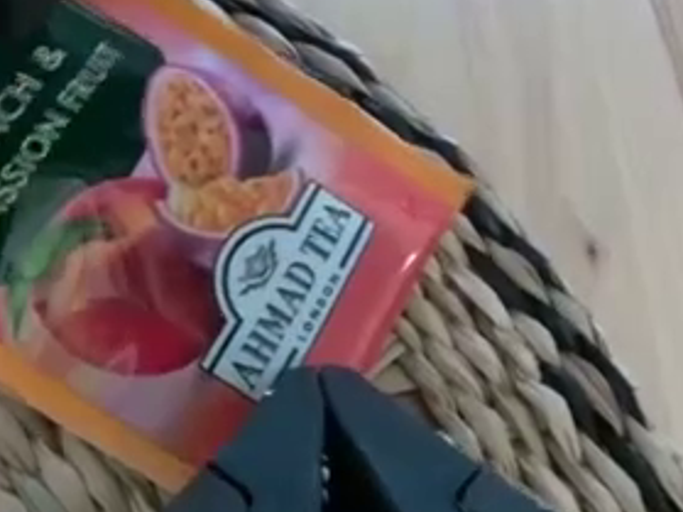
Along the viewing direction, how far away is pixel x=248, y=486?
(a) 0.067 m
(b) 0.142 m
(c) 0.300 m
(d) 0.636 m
a
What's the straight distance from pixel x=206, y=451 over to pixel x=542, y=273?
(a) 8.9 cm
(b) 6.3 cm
b
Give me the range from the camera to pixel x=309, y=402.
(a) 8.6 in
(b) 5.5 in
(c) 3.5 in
c
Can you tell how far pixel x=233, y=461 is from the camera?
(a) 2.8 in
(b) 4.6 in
a
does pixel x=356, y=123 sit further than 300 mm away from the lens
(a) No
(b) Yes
a
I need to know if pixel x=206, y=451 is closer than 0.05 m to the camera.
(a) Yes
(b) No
b
